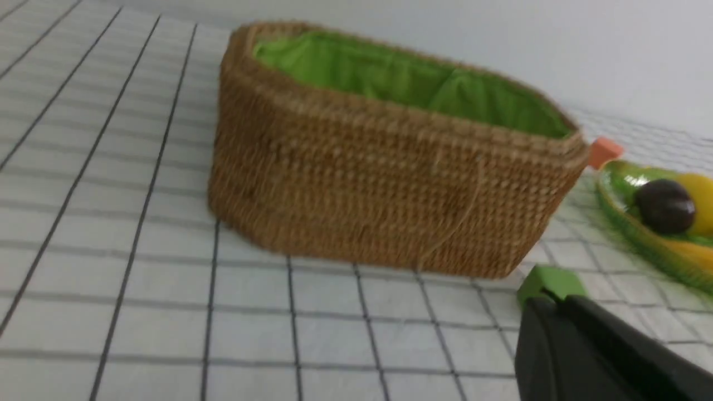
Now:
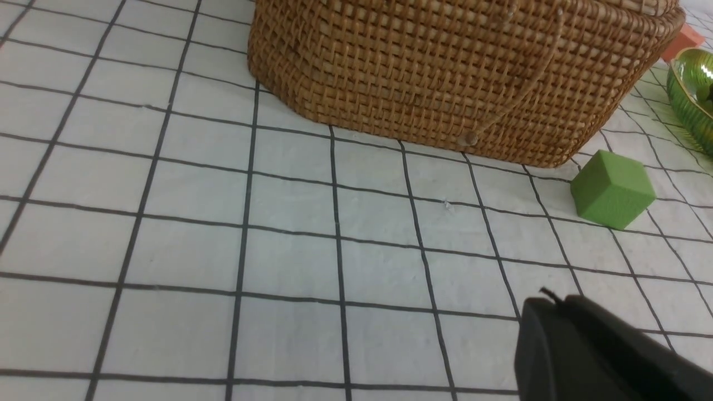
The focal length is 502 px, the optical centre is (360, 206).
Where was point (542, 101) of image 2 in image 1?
[478, 225]
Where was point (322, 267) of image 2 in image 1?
[281, 399]
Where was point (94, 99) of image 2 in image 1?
[60, 252]
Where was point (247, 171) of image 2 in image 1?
[207, 307]
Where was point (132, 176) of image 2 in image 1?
[96, 320]
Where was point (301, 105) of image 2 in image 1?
[259, 239]
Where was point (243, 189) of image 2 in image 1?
[203, 325]
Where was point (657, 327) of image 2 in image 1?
out of view
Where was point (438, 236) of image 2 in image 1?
[395, 355]
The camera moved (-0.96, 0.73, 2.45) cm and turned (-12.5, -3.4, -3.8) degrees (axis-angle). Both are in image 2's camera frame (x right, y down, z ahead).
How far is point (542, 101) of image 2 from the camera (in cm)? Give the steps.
Same point in image 1: (478, 225)
Lens distortion: small
With the camera's turn undone = (478, 225) rotated by (12.5, 3.4, 3.8) degrees = (514, 123)
Shift in x = 514 - 542 = -28 px
Pixels from centre = 514 - 360 = 154 px
Depth = (focal length * move right - pixels from centre * move ahead) / shift = (502 * (-0.96) - 154 * 2.45) / (-28) = (-481.92 - 377.3) / (-28) = -859.22 / (-28) = 30.7 cm
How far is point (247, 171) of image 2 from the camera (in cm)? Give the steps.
Same point in image 1: (207, 307)
Lens distortion: small
With the camera's turn undone = (207, 307) rotated by (12.5, 3.4, 3.8) degrees = (239, 186)
Shift in y = 186 - 171 = 15 px
Pixels from centre = 186 - 206 = -20 px
Depth = (focal length * move down - pixels from centre * move ahead) / shift = (502 * 0.73 - (-20) * 2.45) / 15 = (366.46 - (-49)) / 15 = 415.46 / 15 = 27.7 cm
